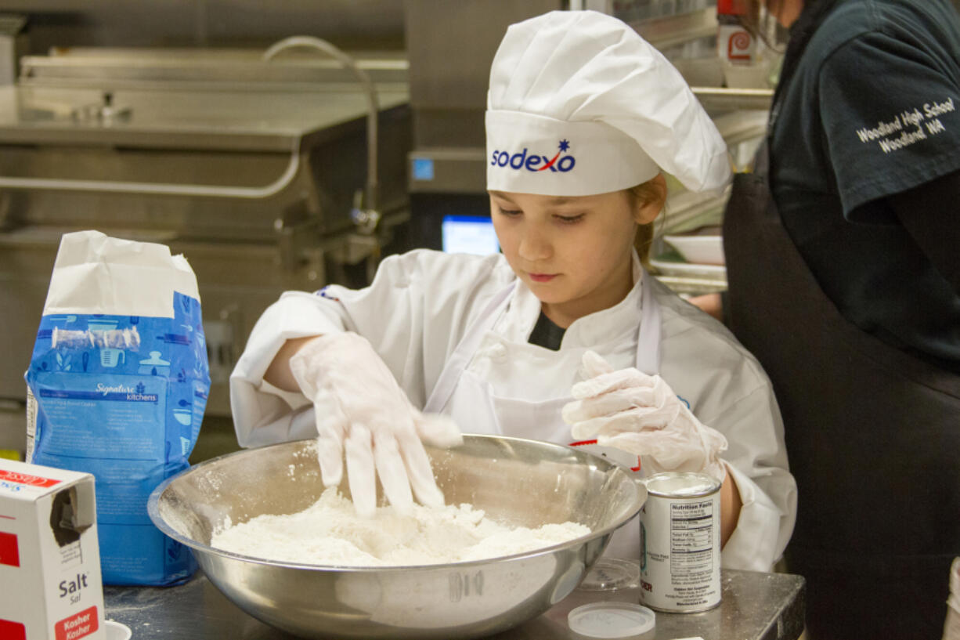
lens-to-blue and white flour bag at [120, 389] distance	1.36 m
the flour pile at [386, 536] distance from viewpoint	1.37 m
depth separation the stainless steel mixing bowl at [405, 589] to the spot at [635, 428]	0.23 m
range to the white latex glove at [369, 423]	1.46 m
camera depth of the white chef hat at [593, 113]	1.57 m
camera depth of the spot at [90, 445]	1.36 m
viewer distance to the spot at [770, 260]	1.70 m
